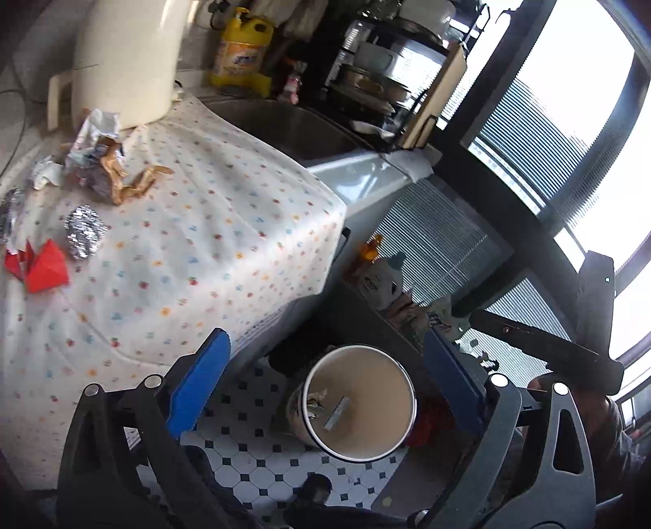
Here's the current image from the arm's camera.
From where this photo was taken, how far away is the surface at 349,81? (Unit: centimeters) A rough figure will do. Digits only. 54
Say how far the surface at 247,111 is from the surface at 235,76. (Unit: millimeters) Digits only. 121
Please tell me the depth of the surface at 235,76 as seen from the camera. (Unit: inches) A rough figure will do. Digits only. 20
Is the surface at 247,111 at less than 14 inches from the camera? No.
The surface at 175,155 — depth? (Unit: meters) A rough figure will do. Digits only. 0.28
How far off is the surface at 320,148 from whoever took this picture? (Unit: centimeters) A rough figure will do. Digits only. 61
